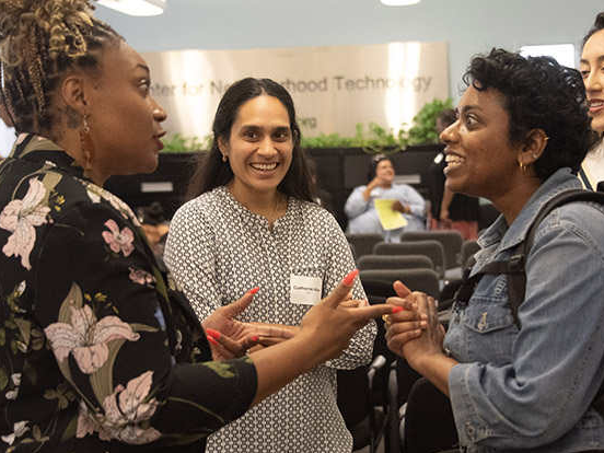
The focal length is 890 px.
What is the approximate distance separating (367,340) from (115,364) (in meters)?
1.25

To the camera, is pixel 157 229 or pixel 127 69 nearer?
pixel 127 69

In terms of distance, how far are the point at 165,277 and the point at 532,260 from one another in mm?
630

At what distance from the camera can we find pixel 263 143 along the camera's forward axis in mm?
2501

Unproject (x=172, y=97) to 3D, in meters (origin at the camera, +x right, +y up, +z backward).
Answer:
(-2.04, 2.03, -14.17)

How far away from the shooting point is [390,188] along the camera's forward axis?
913 cm

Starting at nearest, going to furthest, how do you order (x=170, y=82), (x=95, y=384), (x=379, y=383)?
(x=95, y=384) < (x=379, y=383) < (x=170, y=82)

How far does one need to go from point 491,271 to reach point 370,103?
1226cm

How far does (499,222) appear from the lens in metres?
1.86

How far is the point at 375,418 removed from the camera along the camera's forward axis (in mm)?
3991

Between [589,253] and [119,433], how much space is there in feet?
2.67

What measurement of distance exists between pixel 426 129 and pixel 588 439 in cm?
1057

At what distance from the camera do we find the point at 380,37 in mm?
14027

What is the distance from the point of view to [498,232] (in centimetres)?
184

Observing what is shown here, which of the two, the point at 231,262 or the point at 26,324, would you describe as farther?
the point at 231,262

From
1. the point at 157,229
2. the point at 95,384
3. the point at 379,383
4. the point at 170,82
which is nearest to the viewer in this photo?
the point at 95,384

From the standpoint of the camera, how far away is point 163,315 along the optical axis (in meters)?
1.41

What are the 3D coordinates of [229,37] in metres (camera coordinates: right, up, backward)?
(-1.17, 3.06, -14.49)

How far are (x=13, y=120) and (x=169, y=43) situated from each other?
44.1 feet

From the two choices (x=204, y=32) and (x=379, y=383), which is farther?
(x=204, y=32)

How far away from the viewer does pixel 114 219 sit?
1.38 meters

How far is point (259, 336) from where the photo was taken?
2.16 m

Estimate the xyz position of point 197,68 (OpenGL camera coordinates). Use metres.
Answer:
(-1.65, 2.50, -14.15)
